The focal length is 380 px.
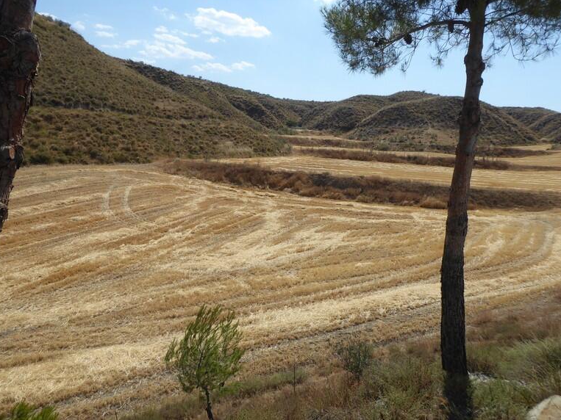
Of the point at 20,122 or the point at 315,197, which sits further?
the point at 315,197

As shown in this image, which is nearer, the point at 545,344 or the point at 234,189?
the point at 545,344

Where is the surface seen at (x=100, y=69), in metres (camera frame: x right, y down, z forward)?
(-24.84, -19.42, 51.89)

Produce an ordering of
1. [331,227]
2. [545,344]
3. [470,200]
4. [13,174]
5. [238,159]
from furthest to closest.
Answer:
[238,159]
[470,200]
[331,227]
[545,344]
[13,174]

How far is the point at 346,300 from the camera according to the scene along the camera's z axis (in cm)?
1157

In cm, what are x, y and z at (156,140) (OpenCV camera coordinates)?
(-1321, -739, 4012)

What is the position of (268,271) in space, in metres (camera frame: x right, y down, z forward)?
(-0.44, 2.26, 13.97)

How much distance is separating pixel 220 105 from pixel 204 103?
3255 millimetres

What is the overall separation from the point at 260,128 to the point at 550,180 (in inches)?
1868

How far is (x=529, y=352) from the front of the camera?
595 cm

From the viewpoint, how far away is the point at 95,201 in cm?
2155

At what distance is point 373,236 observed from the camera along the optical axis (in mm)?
18859

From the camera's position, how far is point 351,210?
24002mm

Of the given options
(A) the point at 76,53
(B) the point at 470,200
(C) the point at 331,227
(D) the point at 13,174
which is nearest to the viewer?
(D) the point at 13,174

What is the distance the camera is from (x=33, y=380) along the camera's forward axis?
732 cm

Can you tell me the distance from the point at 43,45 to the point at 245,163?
31909mm

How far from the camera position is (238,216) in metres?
21.5

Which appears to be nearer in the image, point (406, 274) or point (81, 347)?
point (81, 347)

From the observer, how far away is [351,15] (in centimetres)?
683

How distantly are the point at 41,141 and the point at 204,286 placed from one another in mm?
26968

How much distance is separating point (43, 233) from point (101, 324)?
28.0 feet

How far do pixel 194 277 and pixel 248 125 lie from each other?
186 ft

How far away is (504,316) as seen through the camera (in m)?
10.1
